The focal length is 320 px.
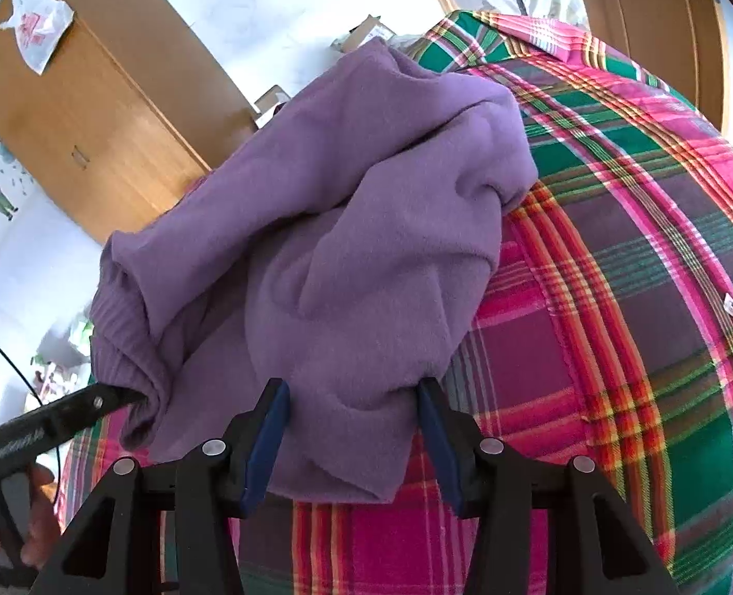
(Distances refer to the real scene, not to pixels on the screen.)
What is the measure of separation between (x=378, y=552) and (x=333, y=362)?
81 mm

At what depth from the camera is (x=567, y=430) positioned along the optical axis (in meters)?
0.095

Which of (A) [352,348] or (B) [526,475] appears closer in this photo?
(B) [526,475]

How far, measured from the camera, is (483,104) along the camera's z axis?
0.142m

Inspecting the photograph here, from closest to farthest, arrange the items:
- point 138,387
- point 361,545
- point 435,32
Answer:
1. point 361,545
2. point 138,387
3. point 435,32

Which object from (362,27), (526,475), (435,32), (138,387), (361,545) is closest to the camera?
(526,475)

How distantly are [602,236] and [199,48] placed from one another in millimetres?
1548

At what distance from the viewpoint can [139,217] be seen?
1.040 m

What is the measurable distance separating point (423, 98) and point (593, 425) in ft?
0.536

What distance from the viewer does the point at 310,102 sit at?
0.496 ft

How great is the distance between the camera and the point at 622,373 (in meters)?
0.094

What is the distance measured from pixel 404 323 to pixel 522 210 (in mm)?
103

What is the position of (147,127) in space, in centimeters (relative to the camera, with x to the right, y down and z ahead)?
(-70.8, -56.0, 75.3)

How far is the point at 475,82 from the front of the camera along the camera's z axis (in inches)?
5.62

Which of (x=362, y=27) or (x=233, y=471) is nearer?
(x=233, y=471)

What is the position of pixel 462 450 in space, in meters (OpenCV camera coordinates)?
(0.025, 0.040, 0.075)

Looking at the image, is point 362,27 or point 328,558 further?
point 362,27

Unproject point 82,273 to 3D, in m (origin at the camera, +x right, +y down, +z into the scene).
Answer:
(-1.315, -0.119, 1.050)

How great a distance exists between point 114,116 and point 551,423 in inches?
49.45

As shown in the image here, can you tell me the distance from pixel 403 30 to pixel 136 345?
1.343m

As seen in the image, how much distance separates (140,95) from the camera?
2.162ft

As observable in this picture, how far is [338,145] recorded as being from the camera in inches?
6.14

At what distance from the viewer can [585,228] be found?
13.6 cm
